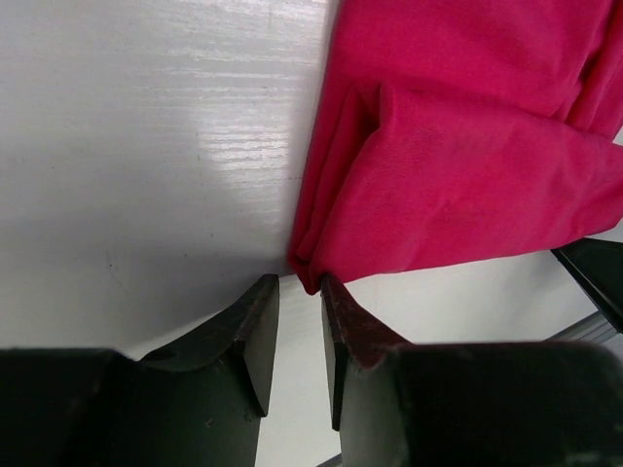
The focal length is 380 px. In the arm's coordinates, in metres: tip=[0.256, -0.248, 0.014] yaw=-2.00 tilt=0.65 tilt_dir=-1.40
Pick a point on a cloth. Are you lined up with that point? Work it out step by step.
Cloth: at (470, 116)
Spot straight below the gripper: (299, 280)
Gap right in the image ≈ 0.065 m
Gap up in the image ≈ 0.057 m
Image right, in the arm's axes = (cos(yaw), sin(yaw)) = (cos(-2.00), sin(-2.00)) = (-0.416, -0.909)
Image up, in the arm's axes = (-sin(yaw), cos(yaw)) = (0.909, -0.416)
Move = gap right · image right + gap up · image up = 0.065 · (-0.416, -0.909) + 0.057 · (0.909, -0.416) = (0.025, -0.083) m
New position = tip + move = (0.256, -0.248) + (0.025, -0.083) = (0.281, -0.331) m
Distance to move = √(0.025² + (-0.083)²) = 0.087 m
Lined up (within 0.02 m)? 0.087 ≥ 0.02, so no
